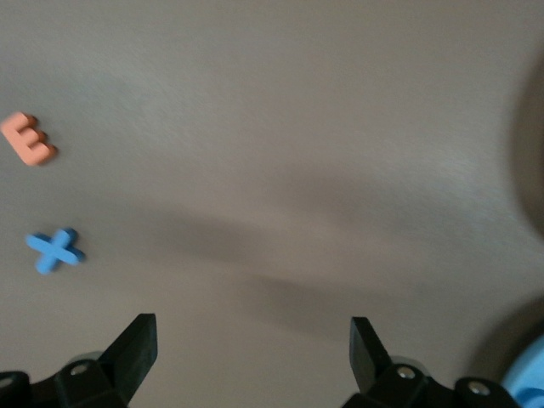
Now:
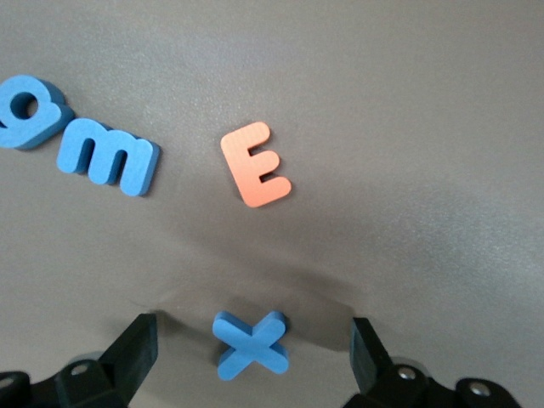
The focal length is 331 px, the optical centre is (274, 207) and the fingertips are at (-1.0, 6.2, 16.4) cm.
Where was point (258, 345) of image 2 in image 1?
[55, 247]
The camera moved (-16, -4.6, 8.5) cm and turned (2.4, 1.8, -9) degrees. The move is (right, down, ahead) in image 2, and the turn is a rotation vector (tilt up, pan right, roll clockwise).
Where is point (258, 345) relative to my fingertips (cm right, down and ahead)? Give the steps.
In image 1: (55, 247)
Lens distortion: small
Without the rotation = (55, 247) rotated by (-2.4, -1.8, 9) degrees = (34, 226)
Parallax in x = 34 - 258 = -224 px
Pixels from centre = 34 - 274 = -240 px
Depth = (focal length · move right - pixels from centre · move ahead) / parallax = (331 · (-16) - (-240) · 8.5) / (-224) = (-5296 - (-2040)) / (-224) = -3256 / (-224) = 14.5 cm
Right of the camera = (x - centre x) · depth / focal length = (258 - 274) · 14.5 / 331 = -0.7 cm
Down from the camera = (y - centre y) · depth / focal length = (345 - 207) · 14.5 / 331 = 6.0 cm
Offset = (right, down, depth) - fingertips = (-0.7, 6.0, 14.5) - (-1.0, 6.2, 16.4) = (0.3, -0.2, -1.9) cm
Between the fingers? yes
